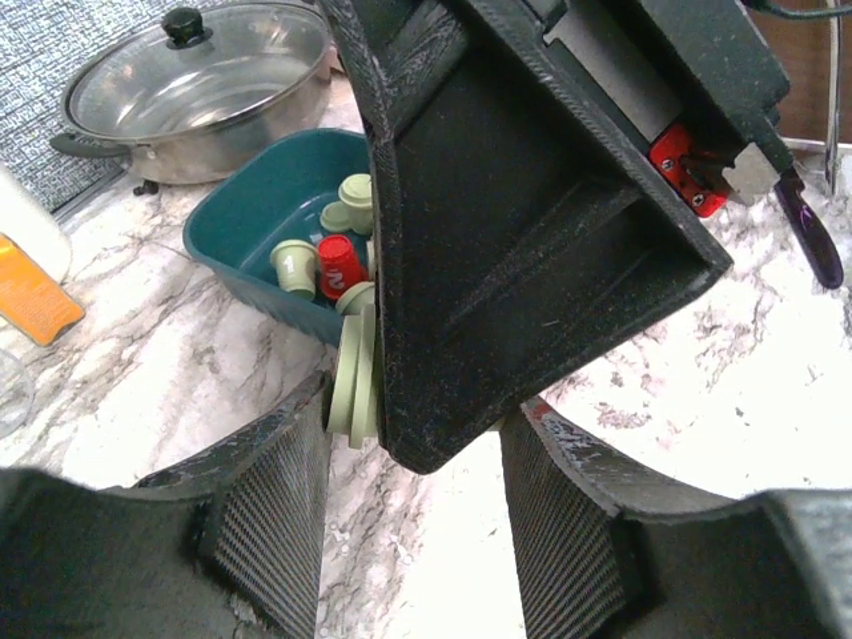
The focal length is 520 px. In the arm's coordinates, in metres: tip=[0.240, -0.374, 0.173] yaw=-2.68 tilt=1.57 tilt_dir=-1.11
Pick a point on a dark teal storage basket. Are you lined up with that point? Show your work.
Dark teal storage basket: at (270, 203)
Going straight down, the gripper lands at: (454, 551)
Offset right in the picture ~ -0.143 m
Offset up in the picture ~ 0.276 m
Picture right, in the arm's axes = (cos(yaw), sin(yaw)) = (cos(-2.68), sin(-2.68)) = (-0.895, -0.445)
Picture up, in the arm's axes = (-sin(yaw), cos(yaw)) = (0.445, -0.895)
Move = offset right * picture right + offset up * picture up = -0.143 * (-0.895, -0.445) + 0.276 * (0.445, -0.895) = (0.251, -0.183) m
Target = tip + move = (0.240, -0.374) + (0.251, -0.183) = (0.491, -0.557) m
Length of the move = sqrt(0.251**2 + (-0.183)**2) = 0.311 m
Lined up (within 0.02 m)? 0.311 >= 0.02, so no
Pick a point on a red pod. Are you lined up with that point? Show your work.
Red pod: at (338, 258)
Going straight down, the gripper lands at: (454, 551)
Offset right in the picture ~ -0.071 m
Offset up in the picture ~ 0.185 m
Picture right, in the arm's axes = (cos(yaw), sin(yaw)) = (cos(-2.68), sin(-2.68)) = (-0.895, -0.445)
Picture up, in the arm's axes = (-sin(yaw), cos(yaw)) = (0.445, -0.895)
Move = offset right * picture right + offset up * picture up = -0.071 * (-0.895, -0.445) + 0.185 * (0.445, -0.895) = (0.146, -0.134) m
Target = tip + move = (0.240, -0.374) + (0.146, -0.134) = (0.386, -0.508) m
Length of the move = sqrt(0.146**2 + (-0.134)**2) = 0.198 m
Lined up (within 0.02 m)? 0.198 >= 0.02, so no
